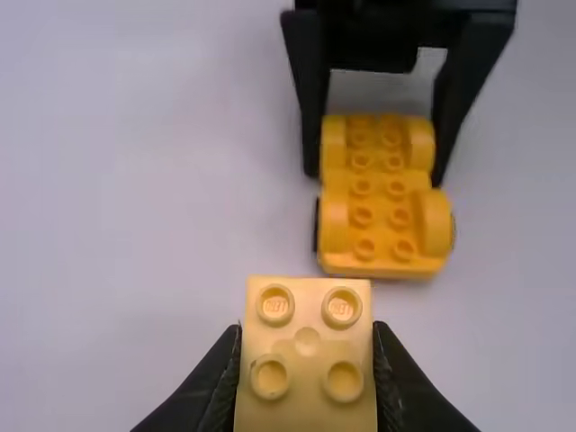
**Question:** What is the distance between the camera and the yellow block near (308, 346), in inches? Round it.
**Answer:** 3in

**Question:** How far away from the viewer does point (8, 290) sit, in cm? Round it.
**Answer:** 17cm

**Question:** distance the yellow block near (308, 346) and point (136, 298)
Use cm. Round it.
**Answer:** 11cm

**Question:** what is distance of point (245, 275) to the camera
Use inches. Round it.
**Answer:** 7in

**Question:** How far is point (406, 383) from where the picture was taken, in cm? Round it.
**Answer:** 6cm

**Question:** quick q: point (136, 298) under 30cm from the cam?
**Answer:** Yes

